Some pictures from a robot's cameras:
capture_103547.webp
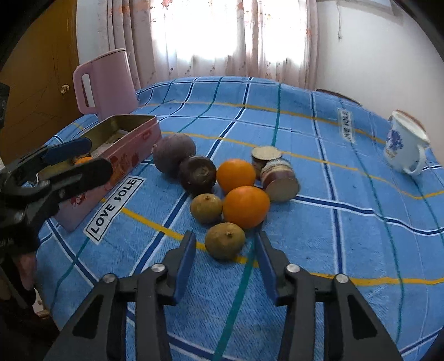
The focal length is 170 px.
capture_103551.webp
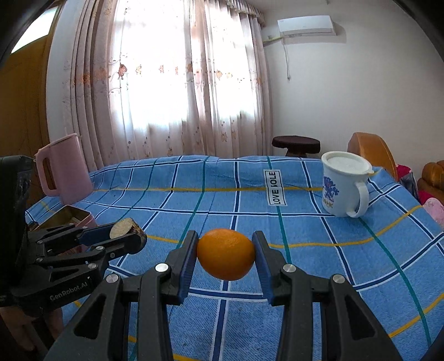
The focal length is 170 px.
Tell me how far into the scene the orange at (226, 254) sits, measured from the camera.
3.8 inches or so.
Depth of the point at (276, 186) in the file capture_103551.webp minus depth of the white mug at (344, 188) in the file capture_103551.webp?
My estimate is 4.6 inches.
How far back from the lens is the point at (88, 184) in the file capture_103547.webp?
The point at (88, 184) in the file capture_103547.webp sits about 3.1 inches away.
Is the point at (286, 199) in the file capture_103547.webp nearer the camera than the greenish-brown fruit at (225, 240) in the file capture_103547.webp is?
no
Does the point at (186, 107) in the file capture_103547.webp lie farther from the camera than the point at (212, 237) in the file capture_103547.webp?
yes
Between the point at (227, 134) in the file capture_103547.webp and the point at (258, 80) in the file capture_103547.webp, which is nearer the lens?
The point at (227, 134) in the file capture_103547.webp is closest.
